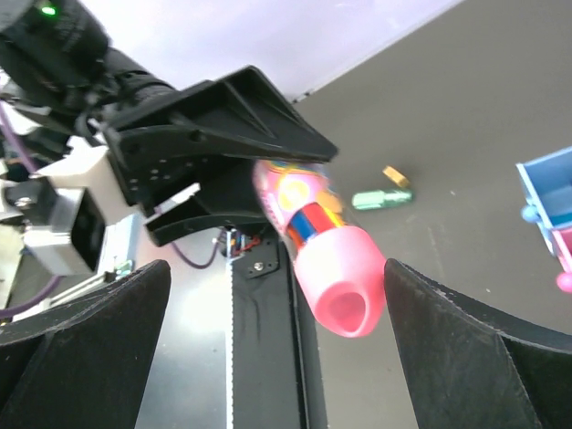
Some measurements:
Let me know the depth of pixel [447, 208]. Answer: 17.9 inches
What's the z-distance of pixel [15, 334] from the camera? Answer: 2.9 inches
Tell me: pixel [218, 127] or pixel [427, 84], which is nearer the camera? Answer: pixel [218, 127]
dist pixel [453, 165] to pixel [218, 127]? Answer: 14.6 inches
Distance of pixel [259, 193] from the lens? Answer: 8.7 inches
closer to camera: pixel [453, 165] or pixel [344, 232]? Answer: pixel [344, 232]
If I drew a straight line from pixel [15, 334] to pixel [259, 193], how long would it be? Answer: 6.2 inches
